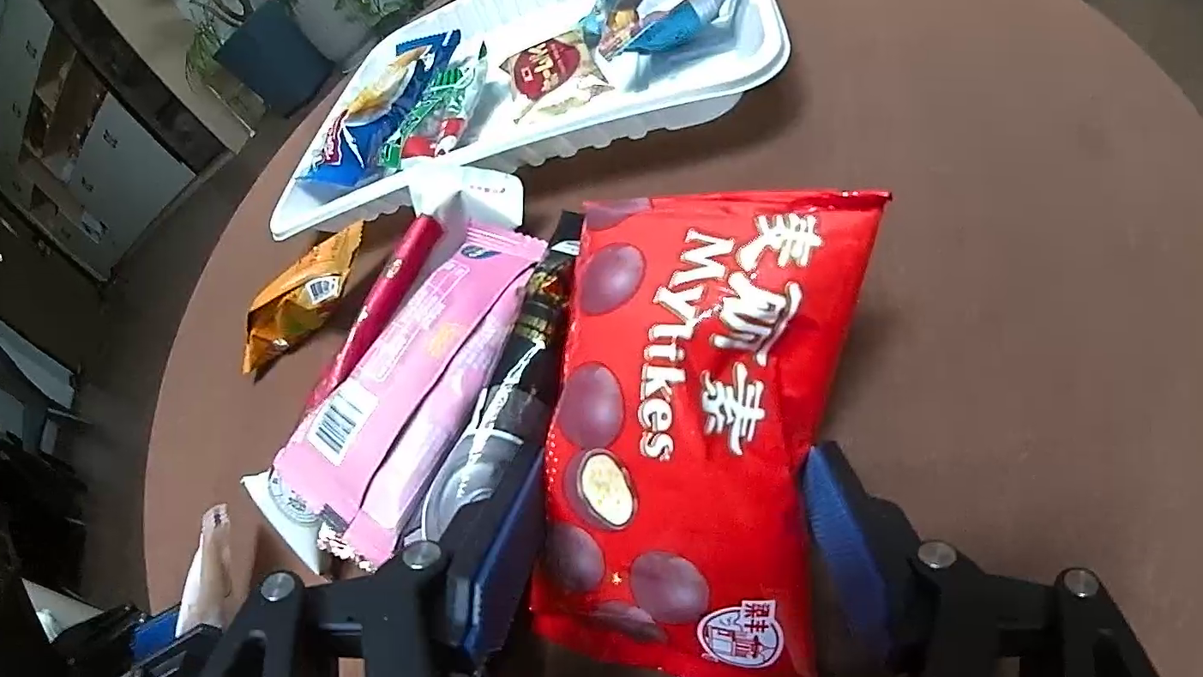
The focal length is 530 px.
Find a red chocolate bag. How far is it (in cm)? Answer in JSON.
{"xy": [710, 314], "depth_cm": 10.2}
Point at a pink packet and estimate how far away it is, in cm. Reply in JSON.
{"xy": [339, 445], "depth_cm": 11.6}
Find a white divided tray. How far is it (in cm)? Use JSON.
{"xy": [691, 86], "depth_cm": 15.6}
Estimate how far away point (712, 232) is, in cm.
10.9
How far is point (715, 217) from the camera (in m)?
0.11
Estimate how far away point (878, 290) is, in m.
0.13
